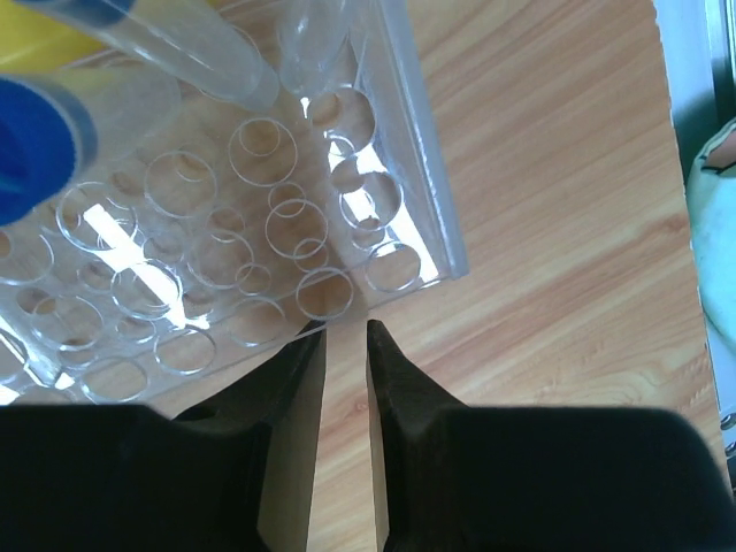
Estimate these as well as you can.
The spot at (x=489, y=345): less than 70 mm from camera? no
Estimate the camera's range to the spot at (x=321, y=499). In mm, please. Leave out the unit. 192
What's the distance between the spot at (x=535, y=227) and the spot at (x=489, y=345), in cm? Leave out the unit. 5.0
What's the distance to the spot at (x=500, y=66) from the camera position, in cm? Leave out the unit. 13.3
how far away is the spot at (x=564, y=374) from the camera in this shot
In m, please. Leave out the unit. 0.194
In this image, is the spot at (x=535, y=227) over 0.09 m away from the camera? yes
